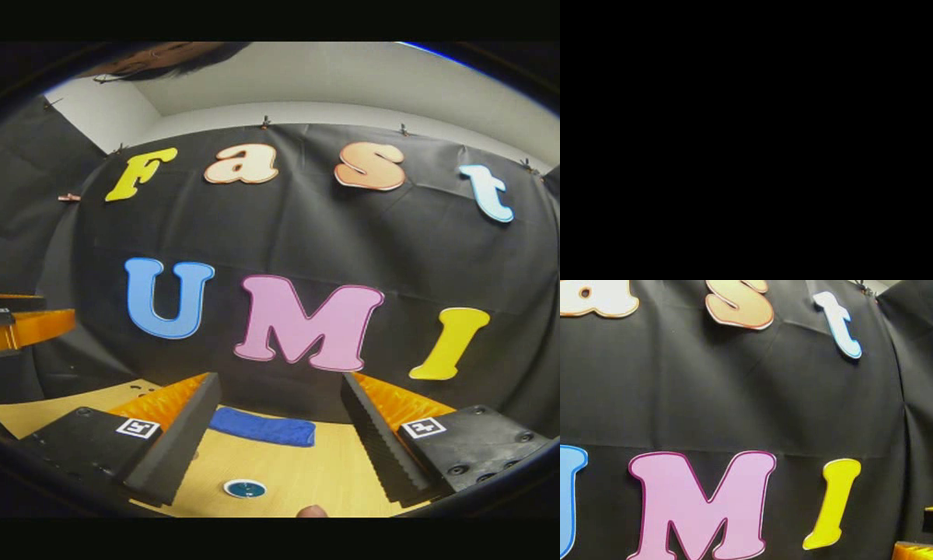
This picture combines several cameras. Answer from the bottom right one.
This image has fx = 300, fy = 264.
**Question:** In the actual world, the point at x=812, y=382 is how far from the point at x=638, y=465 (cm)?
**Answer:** 52.8 cm.

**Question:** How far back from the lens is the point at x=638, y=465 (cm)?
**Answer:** 54.3 cm.

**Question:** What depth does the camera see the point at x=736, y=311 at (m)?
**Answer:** 0.741 m.

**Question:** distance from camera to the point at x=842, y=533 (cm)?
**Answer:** 83.7 cm.

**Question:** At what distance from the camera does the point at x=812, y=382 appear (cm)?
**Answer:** 81.1 cm.

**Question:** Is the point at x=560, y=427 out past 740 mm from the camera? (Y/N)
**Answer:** N.

